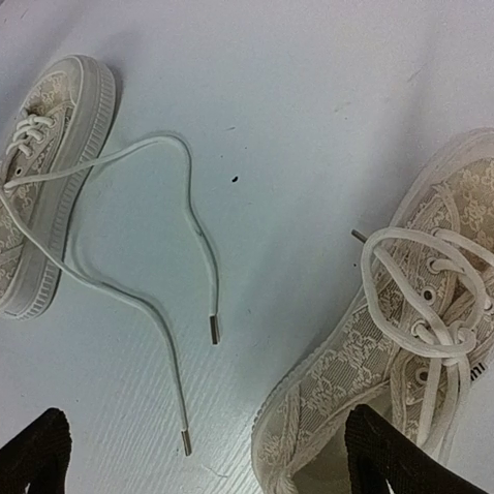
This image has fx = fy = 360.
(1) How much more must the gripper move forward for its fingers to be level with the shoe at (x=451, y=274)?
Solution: Ignoring sideways offset, the shoe at (x=451, y=274) is ahead of the fingertips along the tool axis by 6.0 cm.
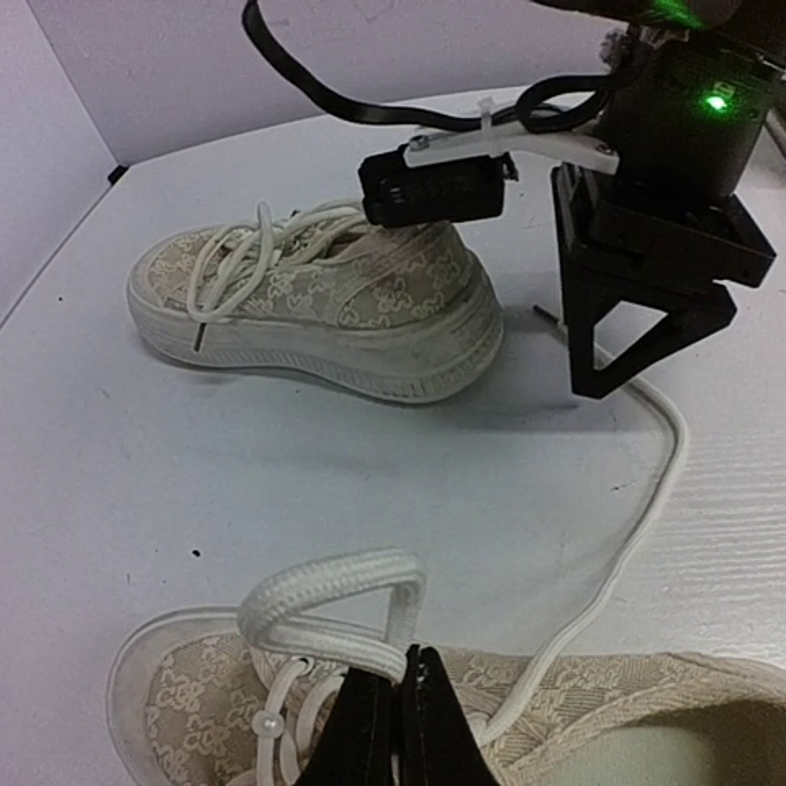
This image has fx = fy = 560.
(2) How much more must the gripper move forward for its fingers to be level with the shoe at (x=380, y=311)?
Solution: Ignoring sideways offset, the shoe at (x=380, y=311) is ahead of the fingertips along the tool axis by 16.6 cm.
